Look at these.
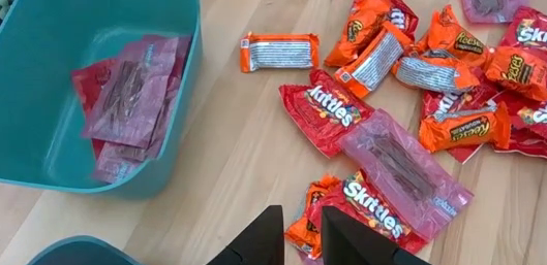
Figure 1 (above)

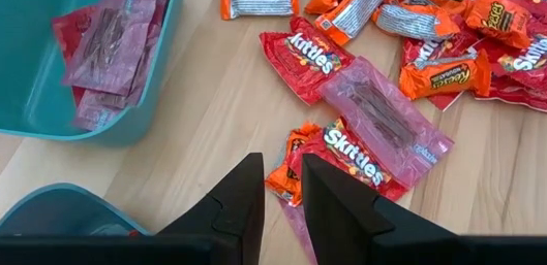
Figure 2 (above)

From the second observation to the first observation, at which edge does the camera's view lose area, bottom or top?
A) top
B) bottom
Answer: B
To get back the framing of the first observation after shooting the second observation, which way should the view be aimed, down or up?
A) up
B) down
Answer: A
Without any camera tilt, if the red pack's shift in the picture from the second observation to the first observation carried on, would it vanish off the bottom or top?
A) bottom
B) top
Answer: A
